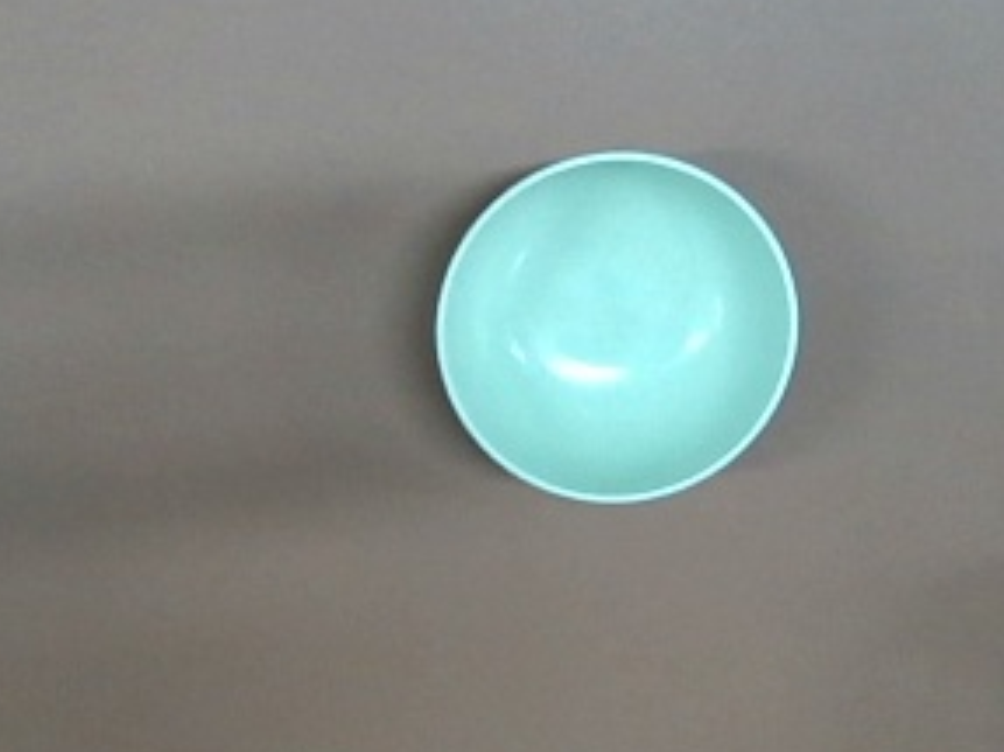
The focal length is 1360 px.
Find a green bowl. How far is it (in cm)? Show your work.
Position in the image: (624, 295)
Edge pixels: (439, 327), (795, 327)
Size in pixels = 795 − 439 = 356 px
Physical size ≈ 13.5 cm
Depth = focal length × physical size ÷ size in pixels = 1360 × 13.5 ÷ 356 = 51.6 cm
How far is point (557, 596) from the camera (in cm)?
59.6
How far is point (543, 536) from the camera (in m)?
0.59
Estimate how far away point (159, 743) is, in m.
0.62
